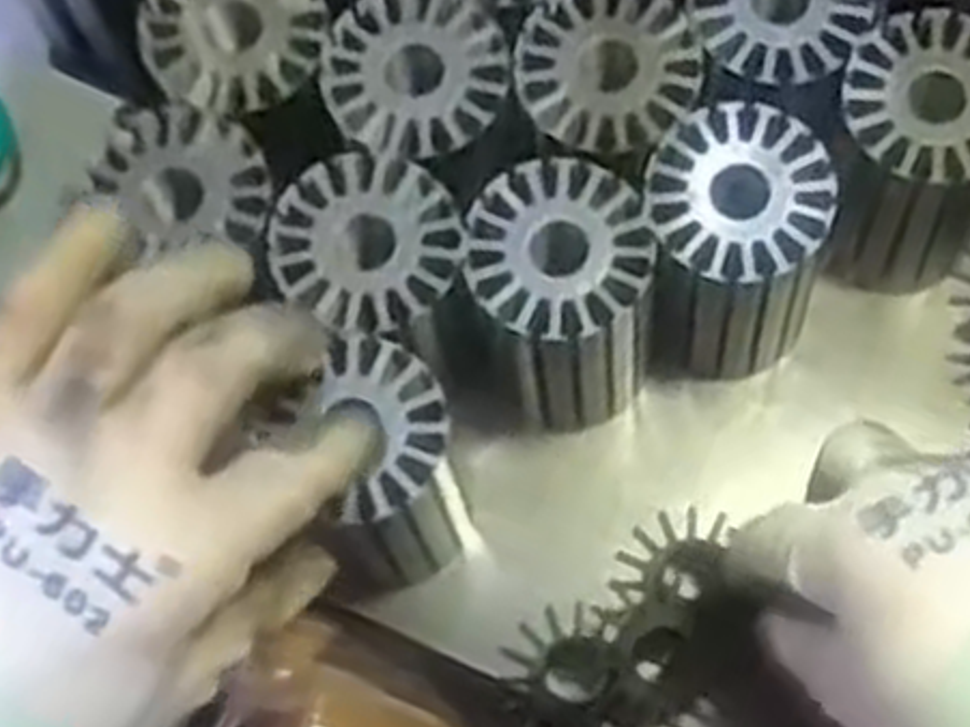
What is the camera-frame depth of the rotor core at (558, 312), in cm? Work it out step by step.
Opposite edges: (557, 156), (557, 435)
Physical size across the line of sight: about 8.2 cm
Size in pixels = 435 - 156 = 279 px
Focal length: about 1680 px
Depth = focal length * physical size / size in pixels = 1680 * 8.2 / 279 = 49.4 cm
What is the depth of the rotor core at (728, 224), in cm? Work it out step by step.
Opposite edges: (740, 100), (740, 380)
Physical size across the line of sight: about 8.3 cm
Size in pixels = 380 - 100 = 280 px
Depth = focal length * physical size / size in pixels = 1680 * 8.3 / 280 = 49.8 cm
